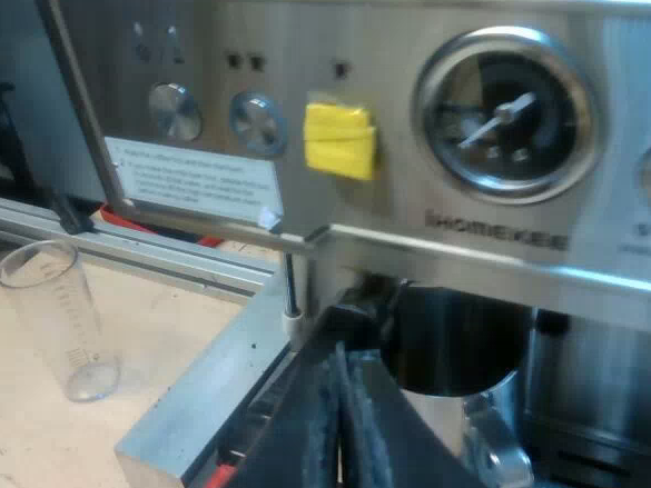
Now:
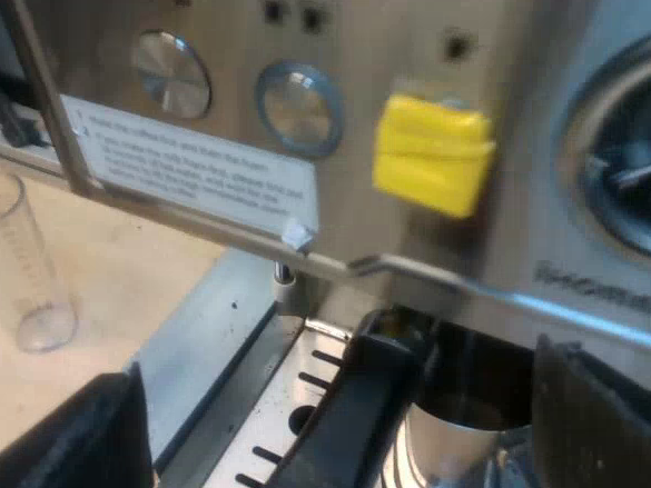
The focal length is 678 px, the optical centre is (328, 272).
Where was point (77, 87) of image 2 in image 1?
[115, 129]
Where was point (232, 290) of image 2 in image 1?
[251, 334]
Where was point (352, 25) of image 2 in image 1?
[281, 60]
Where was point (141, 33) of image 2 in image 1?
[155, 86]
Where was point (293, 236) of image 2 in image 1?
[266, 220]
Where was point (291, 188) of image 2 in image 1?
[260, 183]
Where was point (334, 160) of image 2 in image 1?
[284, 157]
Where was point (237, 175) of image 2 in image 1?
[224, 178]
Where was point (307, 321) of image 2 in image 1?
hidden
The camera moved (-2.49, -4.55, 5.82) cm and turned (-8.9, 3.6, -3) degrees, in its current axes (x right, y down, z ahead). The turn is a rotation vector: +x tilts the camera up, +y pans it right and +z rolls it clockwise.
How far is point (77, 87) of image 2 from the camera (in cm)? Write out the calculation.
In image 1: (115, 129)
Lens distortion: small
Without the rotation = (115, 129) rotated by (8.9, -3.6, 3) degrees = (67, -4)
Shift in y = -4 - 87 = -91 px
Pixels from centre = -4 - 272 = -276 px
Depth = (focal length * move down - pixels from centre * move ahead) / shift = (678 * (-4.55) - (-276) * 5.82) / (-91) = (-3084.9 - (-1606.32)) / (-91) = -1478.58 / (-91) = 16.2 cm
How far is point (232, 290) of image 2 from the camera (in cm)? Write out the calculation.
In image 1: (251, 334)
Lens distortion: small
Without the rotation = (251, 334) rotated by (8.9, -3.6, 3) degrees = (207, 223)
Shift in y = 223 - 290 = -67 px
Pixels from centre = 223 - 272 = -49 px
Depth = (focal length * move down - pixels from centre * move ahead) / shift = (678 * (-4.55) - (-49) * 5.82) / (-67) = (-3084.9 - (-285.18)) / (-67) = -2799.72 / (-67) = 41.8 cm
